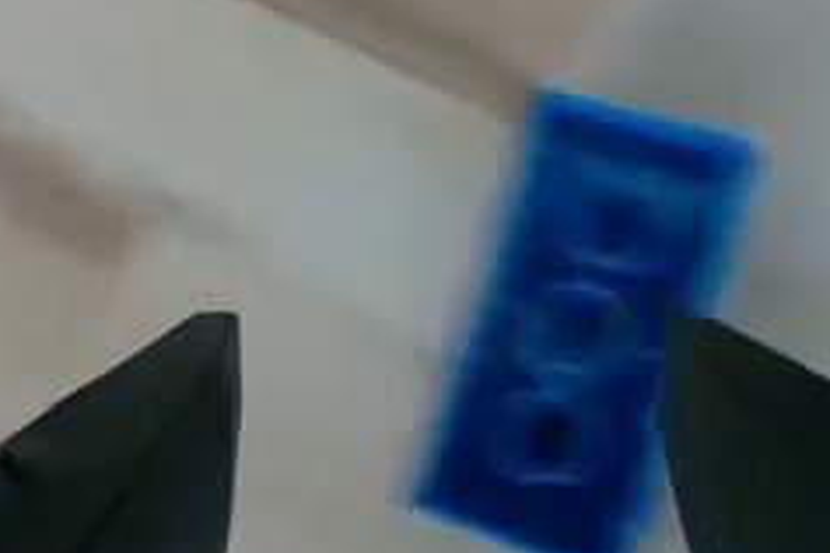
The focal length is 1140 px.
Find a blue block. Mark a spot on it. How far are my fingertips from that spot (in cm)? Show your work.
Where the fingertips would meet: pixel (469, 374), depth ≈ 11.0 cm
Blue block: pixel (632, 187), depth ≈ 16.1 cm
Forward = object depth - fingertip depth = 16.1 - 11.0 = 5.1 cm
Right of the fingertips ≈ 2.8 cm
Down from the fingertips ≈ -1.8 cm
Straight-line distance = √(forward² + right² + down²) = √(5.1² + 2.8² + (-1.8)²) = 6.1 cm
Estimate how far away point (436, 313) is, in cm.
19.5
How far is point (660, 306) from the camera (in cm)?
15.8
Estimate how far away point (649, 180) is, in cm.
16.1
